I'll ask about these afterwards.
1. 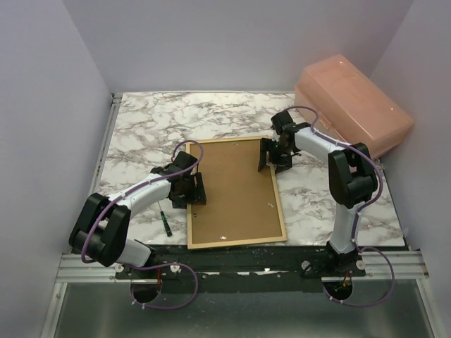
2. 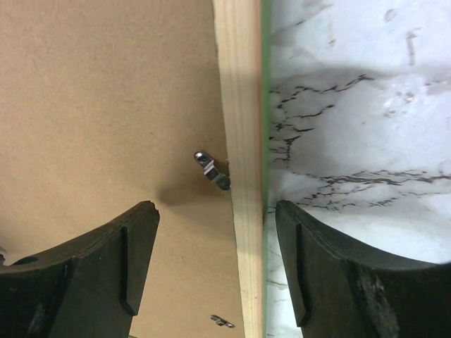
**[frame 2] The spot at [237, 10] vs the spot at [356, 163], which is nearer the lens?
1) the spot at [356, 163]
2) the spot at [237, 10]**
2

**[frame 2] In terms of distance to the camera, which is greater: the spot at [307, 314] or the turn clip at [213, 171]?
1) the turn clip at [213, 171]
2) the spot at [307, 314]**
1

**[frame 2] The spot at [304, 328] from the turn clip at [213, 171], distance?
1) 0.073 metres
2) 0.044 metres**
1

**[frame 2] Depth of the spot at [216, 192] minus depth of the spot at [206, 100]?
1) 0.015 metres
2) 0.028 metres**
2

